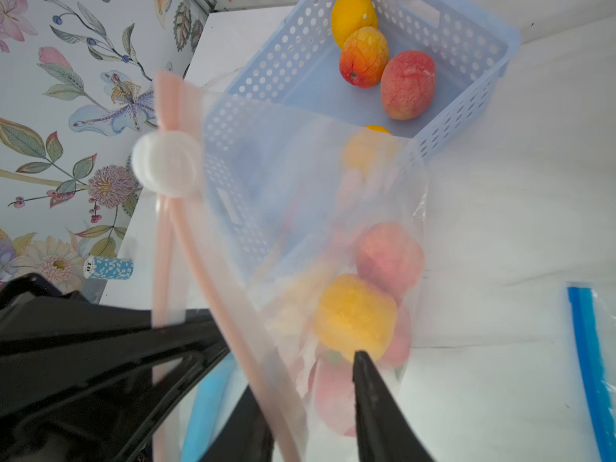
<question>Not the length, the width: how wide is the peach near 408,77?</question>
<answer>0.057 meters</answer>
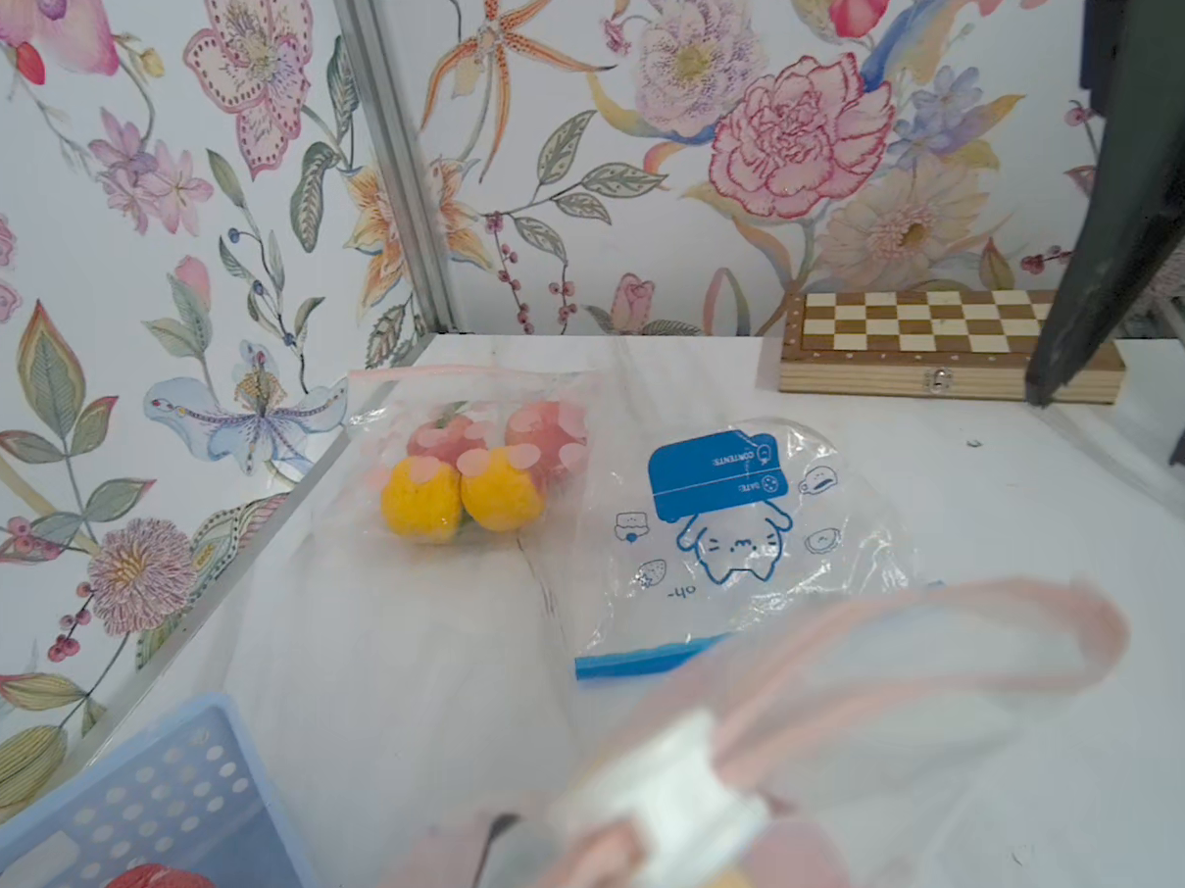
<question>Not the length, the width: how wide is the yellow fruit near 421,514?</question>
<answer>0.058 meters</answer>
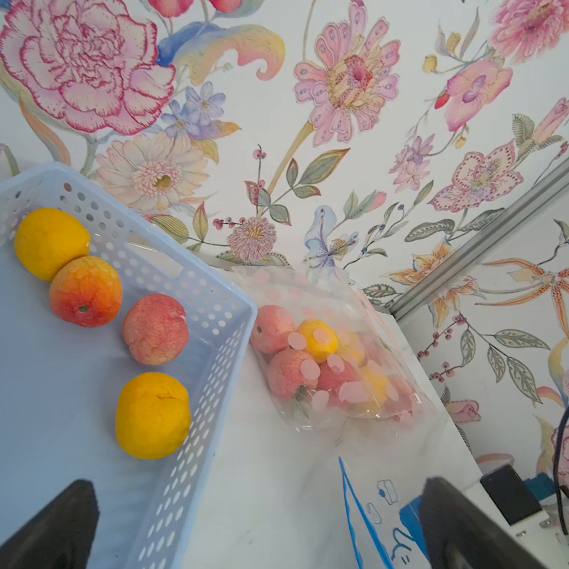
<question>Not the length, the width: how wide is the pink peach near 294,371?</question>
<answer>0.062 meters</answer>
